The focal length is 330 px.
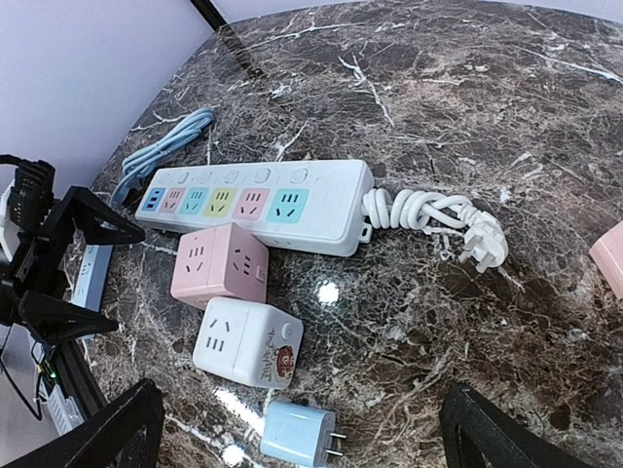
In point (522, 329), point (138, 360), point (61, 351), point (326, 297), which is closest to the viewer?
point (522, 329)

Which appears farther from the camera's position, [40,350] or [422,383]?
[40,350]

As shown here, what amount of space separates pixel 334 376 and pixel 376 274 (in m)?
0.08

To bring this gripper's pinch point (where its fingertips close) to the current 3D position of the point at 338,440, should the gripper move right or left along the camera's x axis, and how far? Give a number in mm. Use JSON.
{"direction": "right", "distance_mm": 25}

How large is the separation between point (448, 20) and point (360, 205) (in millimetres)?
314

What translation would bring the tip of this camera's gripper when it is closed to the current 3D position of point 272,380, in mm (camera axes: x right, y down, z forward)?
(-21, 49, 123)

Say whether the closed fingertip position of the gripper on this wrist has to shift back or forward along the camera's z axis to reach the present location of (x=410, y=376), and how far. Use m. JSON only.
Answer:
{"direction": "forward", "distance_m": 0.112}

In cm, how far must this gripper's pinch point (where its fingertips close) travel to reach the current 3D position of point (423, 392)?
14.2

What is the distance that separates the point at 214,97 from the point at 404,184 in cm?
38.3

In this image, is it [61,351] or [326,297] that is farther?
[61,351]

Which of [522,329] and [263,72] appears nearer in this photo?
[522,329]

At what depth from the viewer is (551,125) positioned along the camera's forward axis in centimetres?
23.2

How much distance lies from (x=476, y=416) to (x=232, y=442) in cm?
23.2

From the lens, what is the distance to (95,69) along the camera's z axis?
1.891 feet

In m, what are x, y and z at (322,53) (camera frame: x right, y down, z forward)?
(0.029, -0.262, 0.433)

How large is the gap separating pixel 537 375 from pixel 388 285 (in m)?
0.13

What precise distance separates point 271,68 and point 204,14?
441 millimetres

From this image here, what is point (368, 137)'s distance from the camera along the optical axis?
31.9 cm

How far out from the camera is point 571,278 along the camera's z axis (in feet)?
0.59

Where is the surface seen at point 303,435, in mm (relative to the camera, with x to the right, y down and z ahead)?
(1, 131, 193)

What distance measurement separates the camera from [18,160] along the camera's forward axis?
0.568ft

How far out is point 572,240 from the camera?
18.9 centimetres

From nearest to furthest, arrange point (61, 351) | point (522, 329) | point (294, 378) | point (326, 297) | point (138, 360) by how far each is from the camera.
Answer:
point (522, 329) → point (294, 378) → point (326, 297) → point (138, 360) → point (61, 351)

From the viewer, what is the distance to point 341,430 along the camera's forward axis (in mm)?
208

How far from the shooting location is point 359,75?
371 millimetres

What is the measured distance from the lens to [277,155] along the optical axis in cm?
36.7

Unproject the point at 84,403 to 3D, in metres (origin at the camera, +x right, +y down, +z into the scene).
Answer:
(-0.287, 0.221, 0.336)
